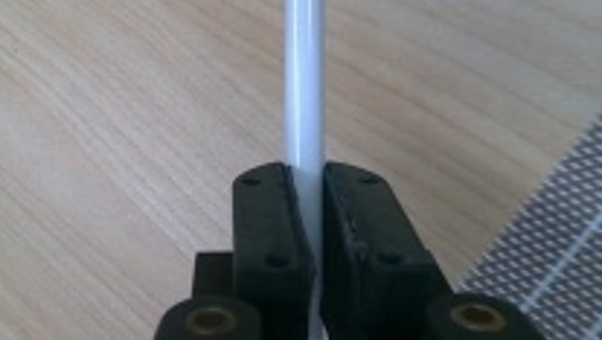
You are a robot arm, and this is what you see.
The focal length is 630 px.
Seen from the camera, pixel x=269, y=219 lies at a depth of 8.2 centimetres.
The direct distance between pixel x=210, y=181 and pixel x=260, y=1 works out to 4.5 centimetres.
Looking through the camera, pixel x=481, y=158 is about 13.9 centimetres away.
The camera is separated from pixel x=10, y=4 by 16.8 centimetres.
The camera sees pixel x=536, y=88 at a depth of 13.8 centimetres.
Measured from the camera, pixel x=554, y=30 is 13.7 centimetres away.
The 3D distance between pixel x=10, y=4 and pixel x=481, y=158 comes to 13.0 centimetres.
